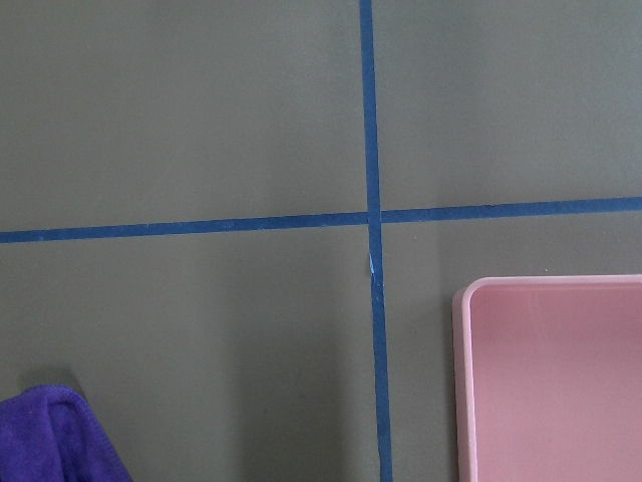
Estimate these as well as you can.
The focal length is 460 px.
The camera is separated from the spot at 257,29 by 394 mm.
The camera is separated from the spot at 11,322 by 406 mm.
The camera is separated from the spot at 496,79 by 367 mm.
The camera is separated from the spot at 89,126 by 408 mm.
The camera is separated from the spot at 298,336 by 374 mm.
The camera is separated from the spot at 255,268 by 382 mm.
